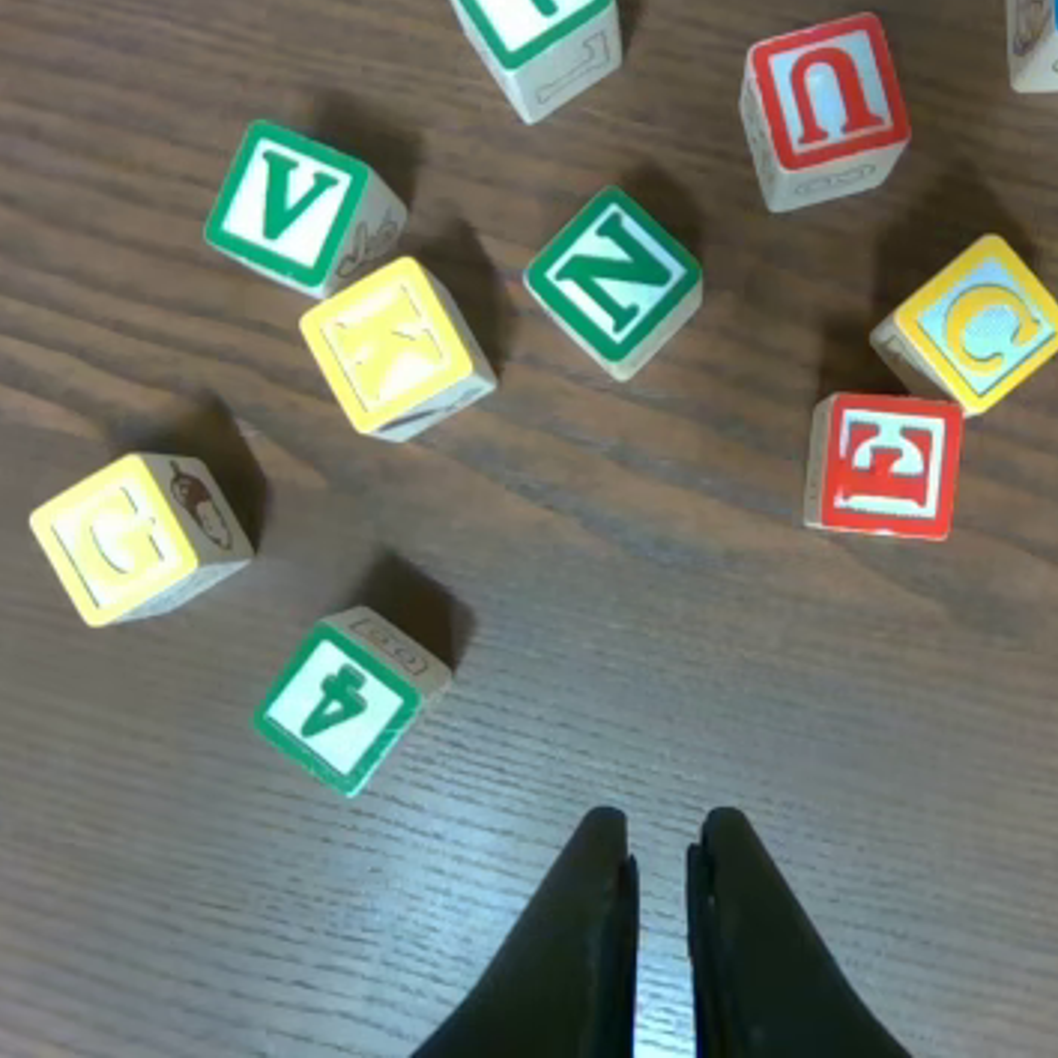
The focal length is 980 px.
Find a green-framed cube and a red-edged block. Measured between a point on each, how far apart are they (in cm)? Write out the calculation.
Green-framed cube: pixel (611, 279), depth ~ 21.3 cm
Red-edged block: pixel (883, 449), depth ~ 21.3 cm
Offset across the image ~ 7.0 cm
Depth offset = 21.3 - 21.3 = 0.0 cm
Straight-line distance = sqrt(offset across the image**2 + depth offset**2) = sqrt(7.0**2 + 0.0**2) = 7.0 cm
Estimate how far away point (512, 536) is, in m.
0.24
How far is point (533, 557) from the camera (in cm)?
24.5
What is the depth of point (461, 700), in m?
0.25
